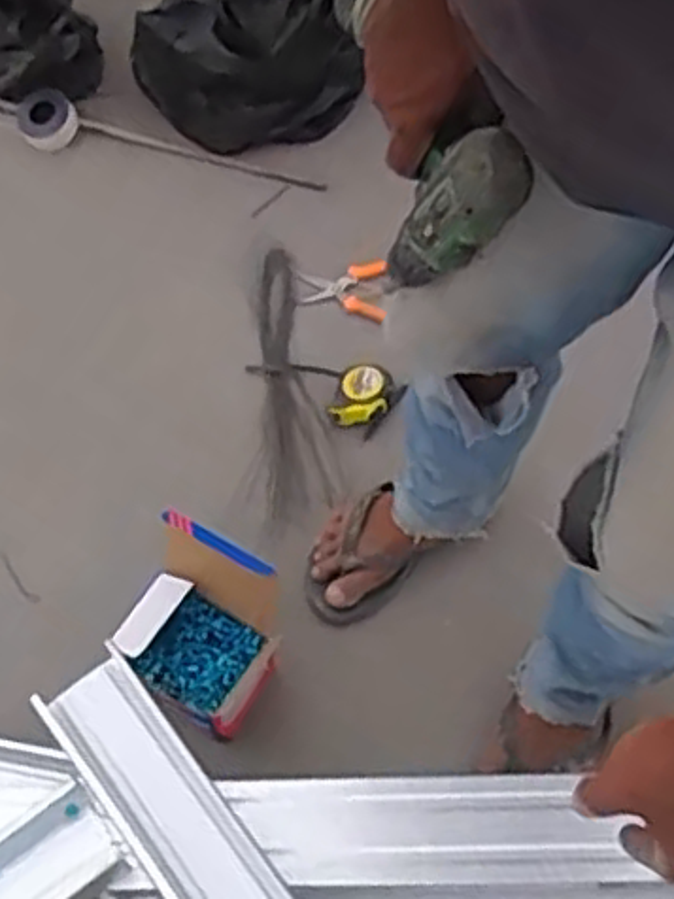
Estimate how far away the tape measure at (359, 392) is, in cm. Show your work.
Endpoints: (333, 395), (400, 395)
Real size ≈ 8.3 cm
Size in pixels = 400 − 333 = 67 px
Focal length ≈ 1070 px
Distance = focal length × real size ÷ size in pixels = 1070 × 8.3 ÷ 67 = 132.6 cm
